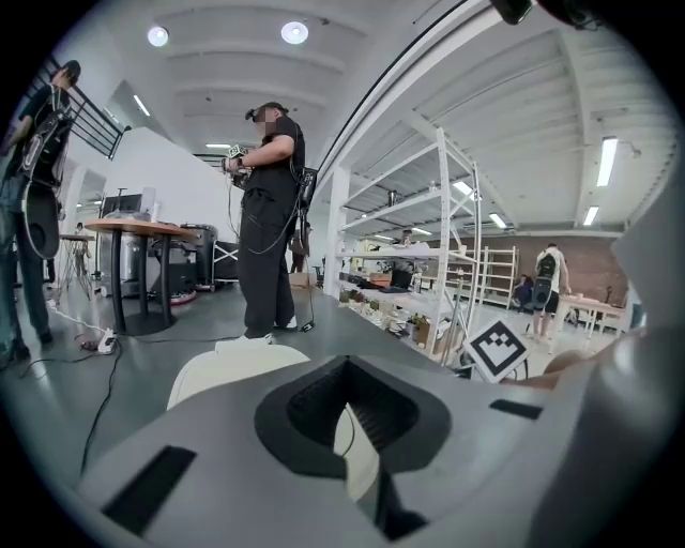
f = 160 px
[request] Distance of point (287, 333) from the lens? (Unit: centimetres) A rough figure will do. Spell it out.
[reply] one hundred twenty centimetres
[request] Distance of point (275, 255) from the lens? (Unit: centimetres) A rough figure will do. Spell it out.
[reply] eighty-nine centimetres
[request] Distance of point (362, 253) from the lens? (Unit: centimetres) A rough figure will do. Spell it out.
[reply] one hundred ninety-three centimetres
[request] Distance of point (493, 243) from the lens? (Unit: centimetres) A rough figure will do. Spell it out.
[reply] four hundred sixty-two centimetres
[request] Distance of point (256, 363) from the lens? (Unit: centimetres) A rough figure will do. Spell it out.
[reply] twenty-two centimetres
[request] Distance of point (320, 250) from the lens? (Unit: centimetres) A rough figure will do. Spell it out.
[reply] five hundred eighty-nine centimetres
[request] what depth is point (308, 353) at
(Unit: centimetres) A rough figure will do. Spell it out.
[reply] ninety-six centimetres
